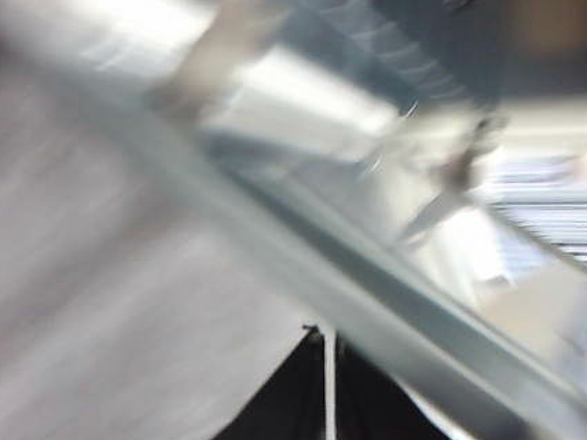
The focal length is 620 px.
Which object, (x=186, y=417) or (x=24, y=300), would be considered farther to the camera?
(x=186, y=417)

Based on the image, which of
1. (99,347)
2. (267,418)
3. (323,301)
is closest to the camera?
(267,418)

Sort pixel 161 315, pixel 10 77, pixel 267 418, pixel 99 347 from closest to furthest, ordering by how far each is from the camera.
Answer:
pixel 267 418
pixel 10 77
pixel 99 347
pixel 161 315

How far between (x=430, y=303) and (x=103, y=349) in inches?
6.10

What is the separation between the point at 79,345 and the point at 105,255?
0.033 metres

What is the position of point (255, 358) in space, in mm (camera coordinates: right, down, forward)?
(-20, 72, 329)

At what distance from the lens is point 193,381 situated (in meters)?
0.284

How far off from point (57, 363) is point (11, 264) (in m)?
0.039

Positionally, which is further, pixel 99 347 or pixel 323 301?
pixel 99 347

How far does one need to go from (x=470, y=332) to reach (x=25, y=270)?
0.150 metres

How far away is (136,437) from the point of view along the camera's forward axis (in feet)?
0.824

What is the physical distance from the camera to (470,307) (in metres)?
0.149

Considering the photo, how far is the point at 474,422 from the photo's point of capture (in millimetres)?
97

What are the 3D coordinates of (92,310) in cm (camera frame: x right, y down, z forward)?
(-7.2, 3.2, 23.1)

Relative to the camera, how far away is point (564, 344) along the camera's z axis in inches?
5.93

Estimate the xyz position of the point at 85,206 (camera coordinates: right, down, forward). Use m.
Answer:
(-0.074, -0.005, 0.228)

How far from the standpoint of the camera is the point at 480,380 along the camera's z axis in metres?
0.099

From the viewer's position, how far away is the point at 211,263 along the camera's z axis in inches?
11.61

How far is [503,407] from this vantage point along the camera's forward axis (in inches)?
3.79

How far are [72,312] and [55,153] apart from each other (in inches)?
2.18

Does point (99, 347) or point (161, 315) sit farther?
point (161, 315)

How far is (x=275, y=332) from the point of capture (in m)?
0.348

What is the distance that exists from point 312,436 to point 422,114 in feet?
0.922
